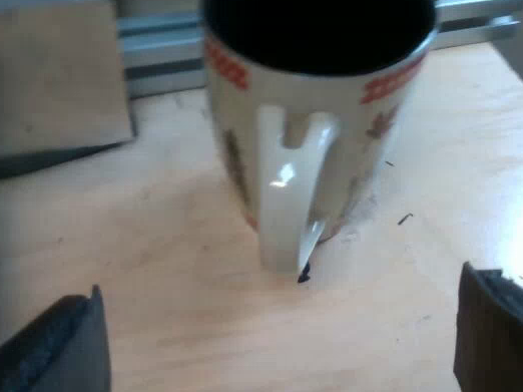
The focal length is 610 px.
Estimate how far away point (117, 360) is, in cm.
23.6
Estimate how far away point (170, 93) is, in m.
0.344
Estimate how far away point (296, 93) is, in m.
0.188
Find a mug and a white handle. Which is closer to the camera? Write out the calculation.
Mug: at (319, 38), depth ≈ 26.0 cm
White handle: at (288, 170), depth ≈ 18.6 cm
Comparison: 18.6 < 26.0
Closer: white handle
